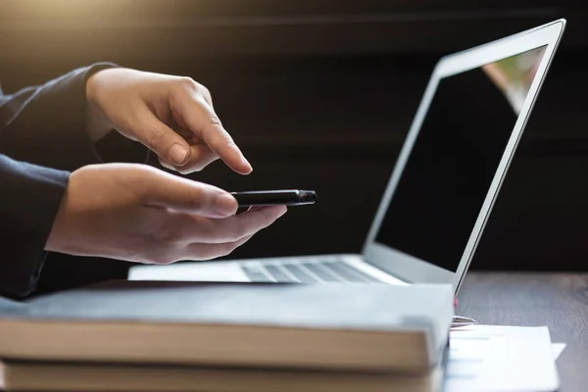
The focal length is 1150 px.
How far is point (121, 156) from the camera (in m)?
0.974
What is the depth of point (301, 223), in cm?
120.6
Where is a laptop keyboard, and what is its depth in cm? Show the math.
Pixel: (307, 272)
Endpoints: (243, 269), (381, 281)
Apparent size = √((381 − 243)² + (281 − 269)²) = 139 px
Physical size ≈ 11.8 cm
Depth = focal length × physical size ÷ apparent size = 1150 × 11.8 ÷ 139 = 97.6 cm
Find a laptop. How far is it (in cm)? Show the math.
Pixel: (425, 175)
Endpoints: (131, 278), (563, 28)
Apparent size = √((563 − 131)² + (278 − 28)²) = 499 px
Physical size ≈ 41.4 cm
Depth = focal length × physical size ÷ apparent size = 1150 × 41.4 ÷ 499 = 95.4 cm
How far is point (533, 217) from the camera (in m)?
1.166
